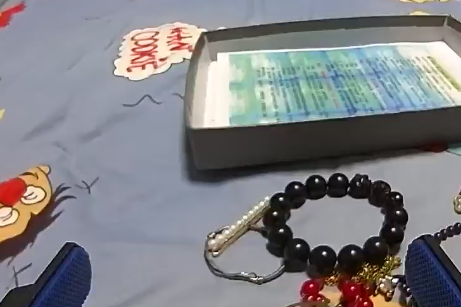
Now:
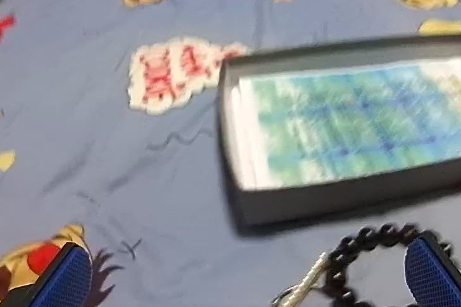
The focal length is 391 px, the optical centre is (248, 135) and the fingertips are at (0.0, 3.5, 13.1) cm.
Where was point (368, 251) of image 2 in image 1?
[315, 199]
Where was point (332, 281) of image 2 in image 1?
[269, 219]
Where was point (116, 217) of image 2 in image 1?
[82, 162]
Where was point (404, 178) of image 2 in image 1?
[359, 128]
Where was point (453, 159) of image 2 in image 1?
[409, 113]
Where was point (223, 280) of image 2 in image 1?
[164, 213]
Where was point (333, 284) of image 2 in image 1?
[270, 223]
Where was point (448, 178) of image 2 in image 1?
[411, 138]
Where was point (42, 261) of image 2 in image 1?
[7, 193]
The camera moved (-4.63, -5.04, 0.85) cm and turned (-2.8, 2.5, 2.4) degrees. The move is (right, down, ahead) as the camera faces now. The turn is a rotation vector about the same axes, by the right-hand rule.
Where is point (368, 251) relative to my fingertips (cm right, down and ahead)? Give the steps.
Same point in image 1: (315, 199)
Lens distortion: too large to triangulate
Depth ≈ 24.1 cm
Right of the camera ≈ 7.9 cm
Down from the camera ≈ 7.6 cm
Offset = (right, down, depth) − fingertips = (7.9, 7.6, 24.1) − (0.0, 3.5, 13.1) = (7.9, 4.1, 11.0) cm
Between the fingers? no
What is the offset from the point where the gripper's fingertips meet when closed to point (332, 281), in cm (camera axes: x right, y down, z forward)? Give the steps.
Same point in image 1: (269, 219)
Lens distortion: too large to triangulate
Depth ≈ 22.2 cm
Right of the camera ≈ 5.1 cm
Down from the camera ≈ 8.9 cm
Offset = (right, down, depth) − fingertips = (5.1, 8.9, 22.2) − (0.0, 3.5, 13.1) = (5.1, 5.4, 9.1) cm
Between the fingers? no
